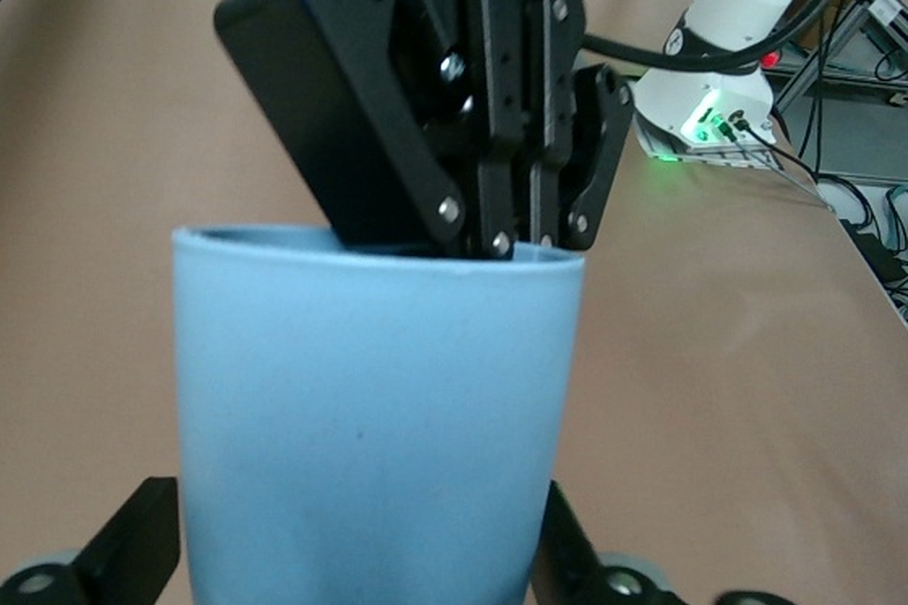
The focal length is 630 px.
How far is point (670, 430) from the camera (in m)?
0.629
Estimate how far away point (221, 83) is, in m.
0.845
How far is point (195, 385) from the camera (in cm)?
11.1
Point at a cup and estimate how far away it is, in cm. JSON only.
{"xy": [368, 396], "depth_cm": 10.2}
